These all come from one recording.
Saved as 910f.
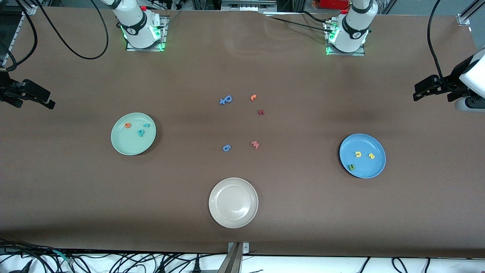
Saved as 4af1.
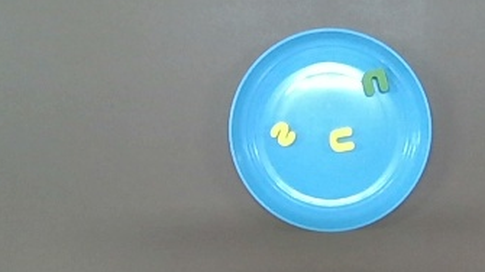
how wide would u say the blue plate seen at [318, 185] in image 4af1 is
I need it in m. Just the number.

0.198

